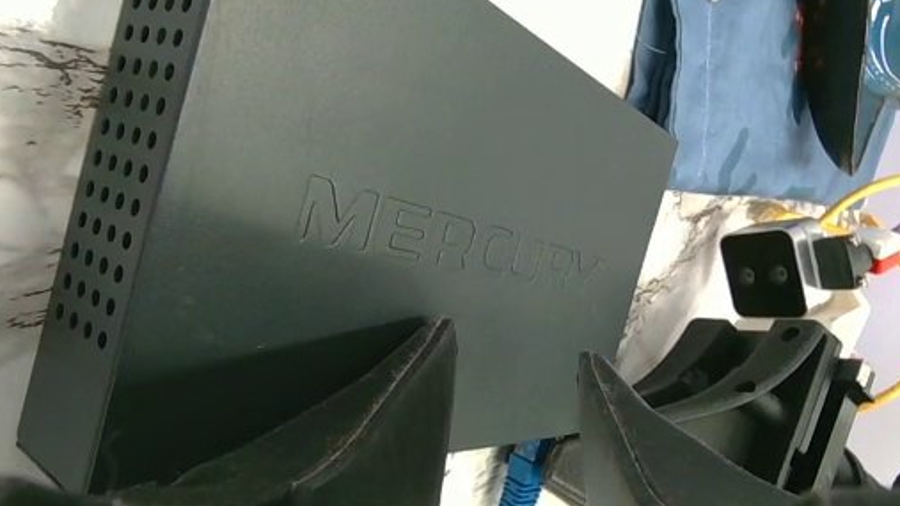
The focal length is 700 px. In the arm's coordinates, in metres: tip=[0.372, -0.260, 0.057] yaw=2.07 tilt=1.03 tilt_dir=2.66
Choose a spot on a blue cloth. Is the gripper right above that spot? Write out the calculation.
Blue cloth: at (714, 82)
Where the gripper would land: (456, 349)
Error right in the image ≈ 0.168 m
Error up in the image ≈ 0.044 m
Image right, in the arm's axes = (cos(yaw), sin(yaw)) = (cos(2.07), sin(2.07)) = (-0.479, 0.878)
Image up, in the arm's axes = (-sin(yaw), cos(yaw)) = (-0.878, -0.479)
Move = error right * image right + error up * image up = 0.168 * (-0.479, 0.878) + 0.044 * (-0.878, -0.479) = (-0.119, 0.126) m
Target = tip + move = (0.372, -0.260) + (-0.119, 0.126) = (0.253, -0.134) m
Distance to move = sqrt((-0.119)^2 + 0.126^2) = 0.173 m
Lined up (within 0.02 m)? 0.173 >= 0.02, so no
